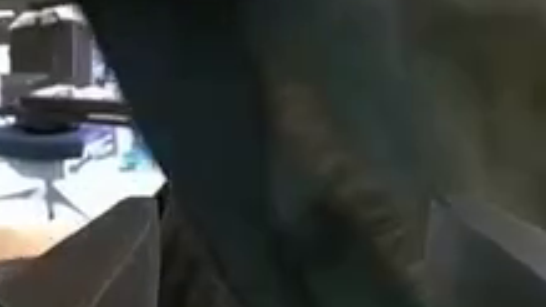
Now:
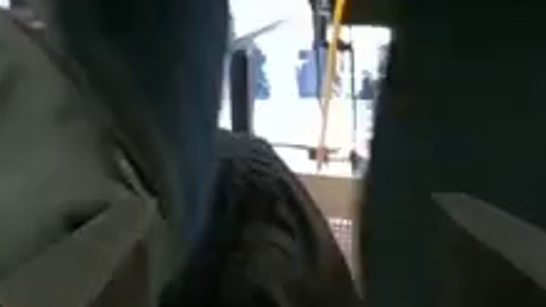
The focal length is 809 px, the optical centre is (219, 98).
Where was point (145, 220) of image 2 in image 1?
on the gripper
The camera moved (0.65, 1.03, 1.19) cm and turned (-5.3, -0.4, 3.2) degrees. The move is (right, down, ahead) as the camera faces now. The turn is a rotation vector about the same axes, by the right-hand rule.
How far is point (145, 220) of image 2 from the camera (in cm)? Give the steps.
Same point in image 1: it moves with the camera, so can't triangulate
Estimated depth ≈ 9.6 cm
